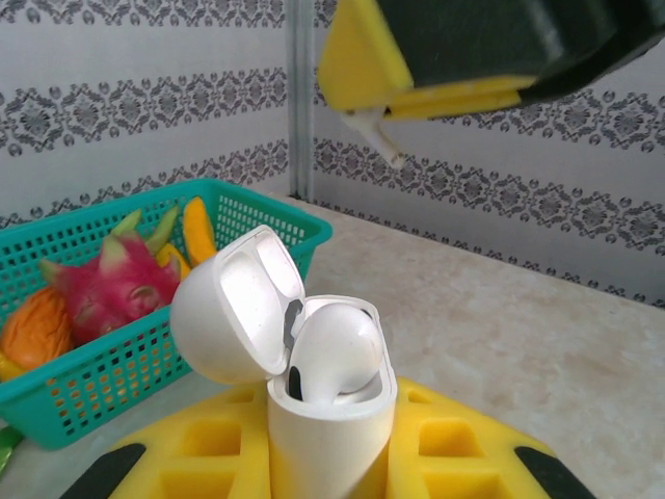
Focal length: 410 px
Depth comparison of the point at 467,41 and the point at 457,278: the farther is the point at 457,278.
The actual distance between the point at 467,41 and the point at 467,247 is close to 0.663 m.
Between the point at 55,131 and the point at 471,143, the distance is 0.583 m.
In this image, the depth of the point at 55,131 is roughly 0.489 m.
Along the camera's viewing axis, the point at 407,138 is 0.712 m out.
The point at 407,138 and the point at 457,278 are 0.278 m apart.
